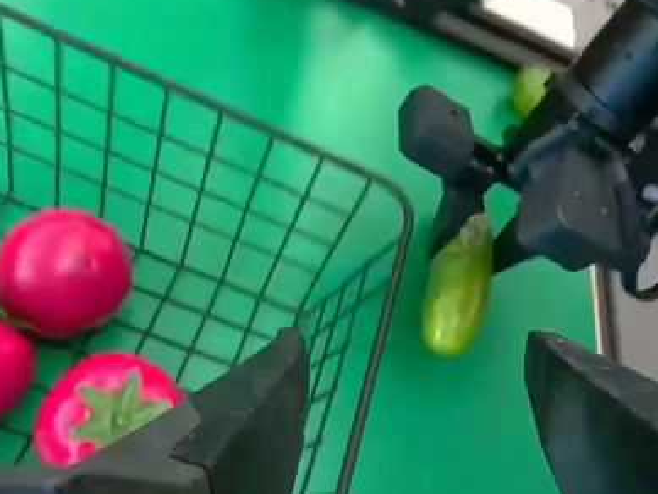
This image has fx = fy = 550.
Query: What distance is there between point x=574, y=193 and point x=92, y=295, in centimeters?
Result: 26.0 cm
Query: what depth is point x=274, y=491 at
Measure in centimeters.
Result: 8.3 cm
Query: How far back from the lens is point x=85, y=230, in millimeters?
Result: 304 mm
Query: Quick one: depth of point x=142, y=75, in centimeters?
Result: 28.5 cm
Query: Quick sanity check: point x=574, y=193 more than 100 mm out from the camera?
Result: yes
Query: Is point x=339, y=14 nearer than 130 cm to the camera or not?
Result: yes
